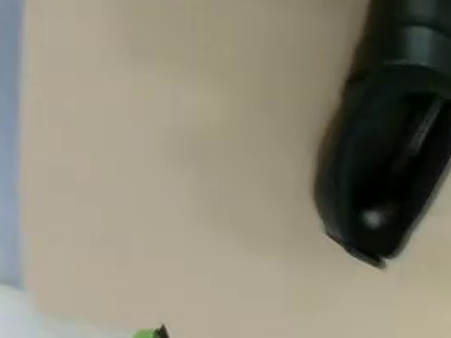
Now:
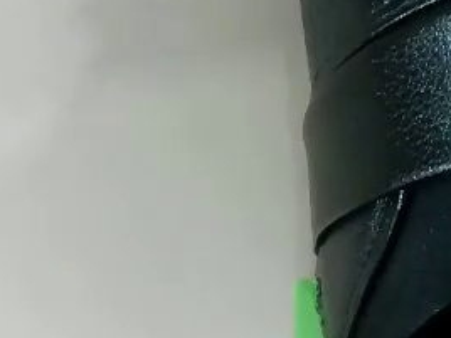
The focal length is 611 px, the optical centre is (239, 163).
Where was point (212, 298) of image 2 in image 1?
[271, 114]
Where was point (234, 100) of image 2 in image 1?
[321, 30]
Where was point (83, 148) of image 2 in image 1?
[250, 23]
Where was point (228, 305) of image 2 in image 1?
[276, 120]
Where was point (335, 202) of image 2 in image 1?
[357, 65]
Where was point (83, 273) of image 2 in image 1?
[220, 78]
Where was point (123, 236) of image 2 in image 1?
[248, 68]
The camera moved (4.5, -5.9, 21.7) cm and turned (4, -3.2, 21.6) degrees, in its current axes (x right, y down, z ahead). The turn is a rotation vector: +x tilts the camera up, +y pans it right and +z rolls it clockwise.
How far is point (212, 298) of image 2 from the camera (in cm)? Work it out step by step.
Same point in image 1: (271, 114)
Lens distortion: small
With the camera's turn undone = (271, 114) rotated by (-4, 3.2, -21.6) degrees = (292, 141)
Parallax in y = 141 - 298 = -157 px
Pixels from centre = 141 - 163 = -22 px
Depth = (focal length * move down - pixels from centre * move ahead) / parallax = (611 * (-5.9) - (-22) * 21.7) / (-157) = (-3604.9 - (-477.4)) / (-157) = -3127.5 / (-157) = 19.9 cm
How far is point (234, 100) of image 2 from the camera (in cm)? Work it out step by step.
Same point in image 1: (321, 30)
Lens distortion: small
With the camera's turn undone = (321, 30) rotated by (-4, 3.2, -21.6) degrees = (307, 45)
Parallax in x = 307 - 234 = 73 px
Pixels from centre = 307 - 239 = 68 px
Depth = (focal length * move right - pixels from centre * move ahead) / parallax = (611 * 4.5 - 68 * 21.7) / 73 = (2749.5 - 1475.6) / 73 = 1273.9 / 73 = 17.5 cm
